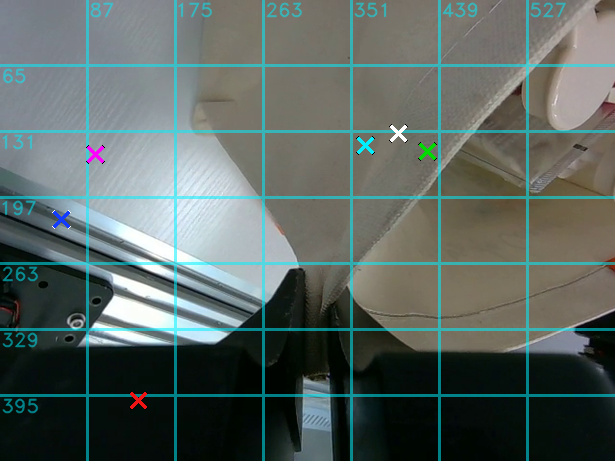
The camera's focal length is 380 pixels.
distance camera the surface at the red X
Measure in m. 0.032
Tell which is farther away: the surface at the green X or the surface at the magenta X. surface at the magenta X
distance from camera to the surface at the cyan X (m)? 0.130
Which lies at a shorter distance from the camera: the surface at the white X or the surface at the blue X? surface at the white X
